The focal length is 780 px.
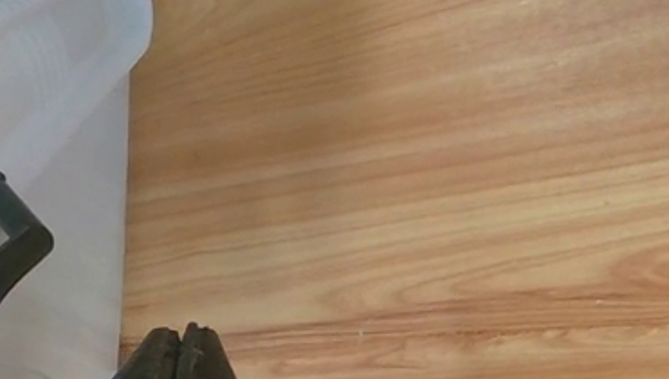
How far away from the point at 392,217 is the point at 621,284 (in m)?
0.062

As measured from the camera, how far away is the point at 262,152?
20.3cm

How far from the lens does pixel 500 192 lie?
205 mm

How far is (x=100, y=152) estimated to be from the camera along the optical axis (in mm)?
196

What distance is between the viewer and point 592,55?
0.190 meters

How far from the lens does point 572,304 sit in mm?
218

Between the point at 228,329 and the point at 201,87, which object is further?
the point at 228,329

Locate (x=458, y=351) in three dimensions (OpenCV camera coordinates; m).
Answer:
(0.034, 0.046, 0.227)

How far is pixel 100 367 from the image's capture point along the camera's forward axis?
22.0 cm

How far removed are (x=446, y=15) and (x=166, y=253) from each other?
98mm

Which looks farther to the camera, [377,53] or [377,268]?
[377,268]

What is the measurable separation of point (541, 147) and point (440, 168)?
2.4 centimetres

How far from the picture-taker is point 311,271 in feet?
0.714

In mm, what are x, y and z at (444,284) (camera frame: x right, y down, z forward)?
(29, 26, 218)

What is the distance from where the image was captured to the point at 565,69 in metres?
0.191

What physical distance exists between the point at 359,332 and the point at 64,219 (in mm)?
91

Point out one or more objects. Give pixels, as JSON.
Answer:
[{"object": "tub", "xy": [40, 20]}]

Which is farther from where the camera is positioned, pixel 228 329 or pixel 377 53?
pixel 228 329
